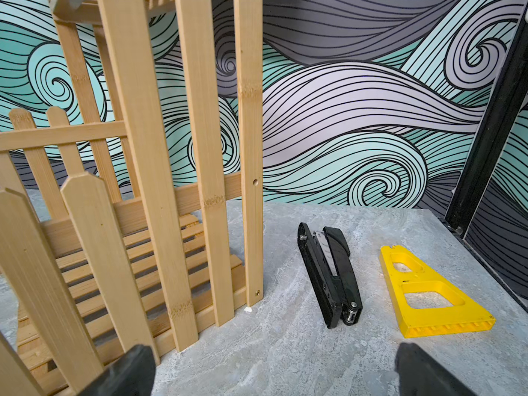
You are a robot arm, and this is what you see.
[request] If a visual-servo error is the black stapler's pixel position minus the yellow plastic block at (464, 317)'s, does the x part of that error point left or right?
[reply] left
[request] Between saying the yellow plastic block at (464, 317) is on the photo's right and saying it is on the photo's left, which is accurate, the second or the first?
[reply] the first
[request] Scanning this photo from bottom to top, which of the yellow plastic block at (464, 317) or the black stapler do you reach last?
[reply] the black stapler
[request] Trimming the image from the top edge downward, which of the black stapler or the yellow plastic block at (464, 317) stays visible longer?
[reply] the yellow plastic block
